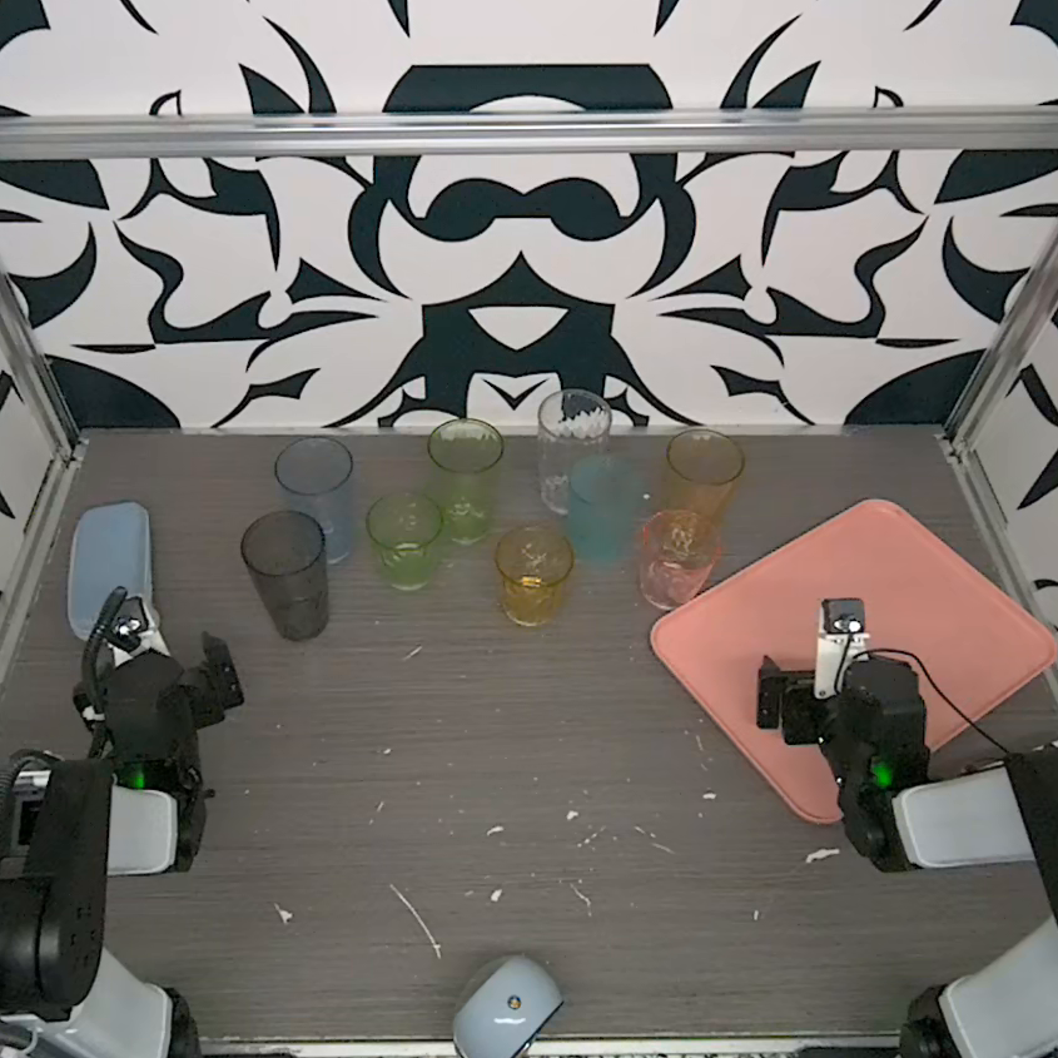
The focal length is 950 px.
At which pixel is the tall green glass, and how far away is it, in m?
(465, 453), 1.039 m
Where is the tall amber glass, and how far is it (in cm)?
(704, 467), 102.3 cm
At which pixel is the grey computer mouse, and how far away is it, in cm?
(510, 1002), 71.3 cm
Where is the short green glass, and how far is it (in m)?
(406, 545), 1.115 m
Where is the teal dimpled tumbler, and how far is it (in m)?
(606, 502), 1.047 m
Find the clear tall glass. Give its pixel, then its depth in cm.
(576, 431), 113.6 cm
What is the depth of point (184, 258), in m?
1.086
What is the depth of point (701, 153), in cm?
100.6
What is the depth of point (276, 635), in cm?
104.2
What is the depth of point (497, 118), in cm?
96.6
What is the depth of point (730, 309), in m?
1.167
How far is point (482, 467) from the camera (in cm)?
102.4
